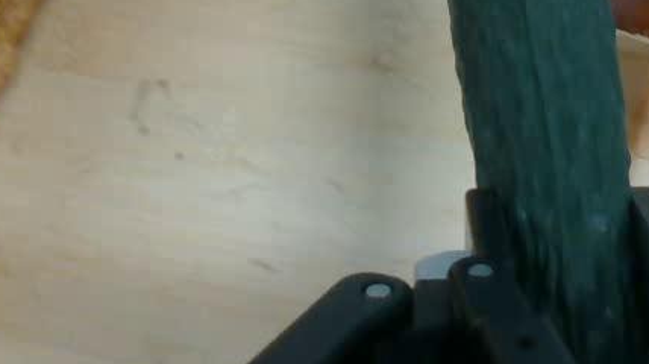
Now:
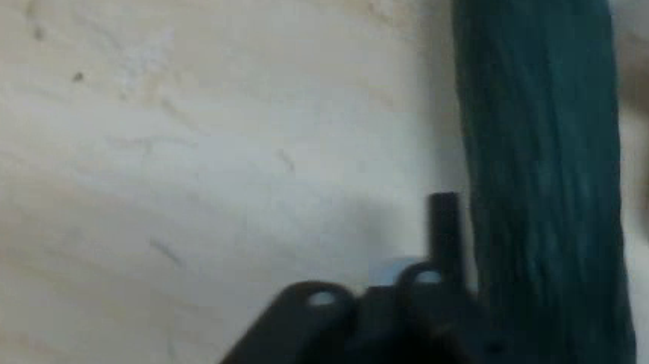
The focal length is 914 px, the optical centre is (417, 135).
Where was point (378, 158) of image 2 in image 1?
[399, 171]
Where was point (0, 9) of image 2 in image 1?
[113, 119]
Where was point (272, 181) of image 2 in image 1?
[327, 202]
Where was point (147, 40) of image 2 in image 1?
[220, 119]
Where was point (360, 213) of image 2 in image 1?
[393, 213]
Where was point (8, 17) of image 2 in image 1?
[120, 123]
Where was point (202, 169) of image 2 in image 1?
[277, 203]
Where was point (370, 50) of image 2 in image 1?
[378, 94]
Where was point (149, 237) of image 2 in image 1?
[251, 258]
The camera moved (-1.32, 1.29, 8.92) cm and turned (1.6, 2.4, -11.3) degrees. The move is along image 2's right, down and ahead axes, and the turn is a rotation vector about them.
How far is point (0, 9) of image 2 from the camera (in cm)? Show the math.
Match in image 1: (113, 119)
Lens distortion: small
With the camera's turn undone = (113, 119) rotated by (-1.6, -2.4, 11.3) degrees = (77, 80)
Parallax in x = 77 − 0 = 77 px
Pixels from centre = 77 − 417 = -340 px
Depth = (focal length × move right − pixels from centre × move ahead) / parallax = (914 × (-1.32) − (-340) × 8.92) / 77 = (-1206.48 − (-3032.8)) / 77 = 1826.32 / 77 = 23.7 cm
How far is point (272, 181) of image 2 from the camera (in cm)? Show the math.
Match in image 1: (327, 202)
Lens distortion: small
With the camera's turn undone = (327, 202) rotated by (-1.6, -2.4, 11.3) degrees = (274, 205)
Parallax in y = 205 − 181 = 24 px
Pixels from centre = 205 − 135 = 70 px
Depth = (focal length × move down − pixels from centre × move ahead) / parallax = (914 × 1.29 − 70 × 8.92) / 24 = (1179.06 − 624.4) / 24 = 554.66 / 24 = 23.1 cm
